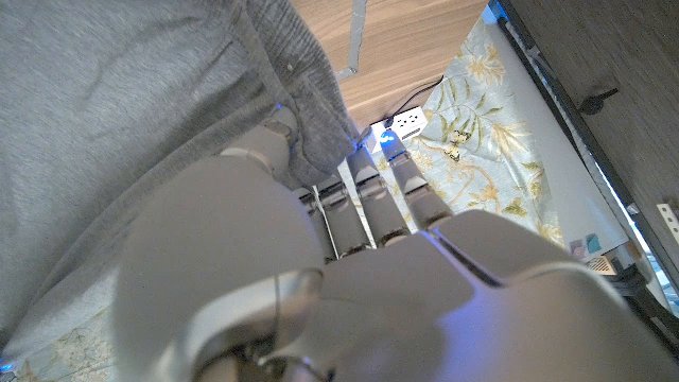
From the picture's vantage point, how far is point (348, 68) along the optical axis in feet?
1.20

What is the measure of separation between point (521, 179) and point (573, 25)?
1.24 metres

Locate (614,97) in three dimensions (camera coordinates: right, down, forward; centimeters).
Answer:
(138.3, -45.1, 117.4)

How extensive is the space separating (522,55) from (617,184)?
83.8 cm

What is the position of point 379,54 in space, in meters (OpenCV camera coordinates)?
(0.069, -0.201, 0.367)

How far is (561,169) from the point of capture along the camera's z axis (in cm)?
134.2

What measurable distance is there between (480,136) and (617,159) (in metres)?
1.28

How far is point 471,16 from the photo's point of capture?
1.223 feet

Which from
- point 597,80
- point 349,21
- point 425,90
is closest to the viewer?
point 349,21

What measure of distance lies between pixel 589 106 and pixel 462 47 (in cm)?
118.6

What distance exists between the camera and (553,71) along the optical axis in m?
1.39

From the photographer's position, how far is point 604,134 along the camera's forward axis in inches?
49.89

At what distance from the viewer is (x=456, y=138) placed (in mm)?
645

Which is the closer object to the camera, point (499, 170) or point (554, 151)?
point (499, 170)

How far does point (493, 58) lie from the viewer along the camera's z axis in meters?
0.64

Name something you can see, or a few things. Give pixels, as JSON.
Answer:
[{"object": "grey cloth", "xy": [138, 106]}]

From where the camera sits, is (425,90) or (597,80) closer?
(425,90)

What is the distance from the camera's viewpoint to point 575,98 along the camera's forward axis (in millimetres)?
1331
